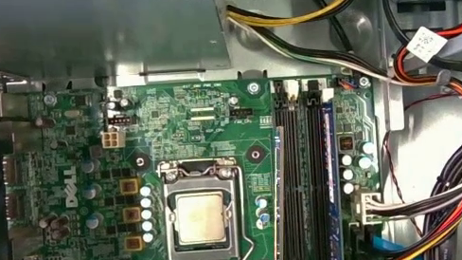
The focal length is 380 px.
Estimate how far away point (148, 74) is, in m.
0.250
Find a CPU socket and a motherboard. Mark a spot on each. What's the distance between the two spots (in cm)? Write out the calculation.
CPU socket: pixel (203, 188), depth ≈ 24.1 cm
Motherboard: pixel (165, 193), depth ≈ 24.0 cm
Offset across the image ≈ 2.4 cm
Depth offset = 24.1 − 24.0 = 0.1 cm
Total distance = √(offset across the image² + depth offset²) = √(2.4² + 0.1²) = 2.4 cm
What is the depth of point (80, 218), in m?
0.244
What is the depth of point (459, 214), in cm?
19.4
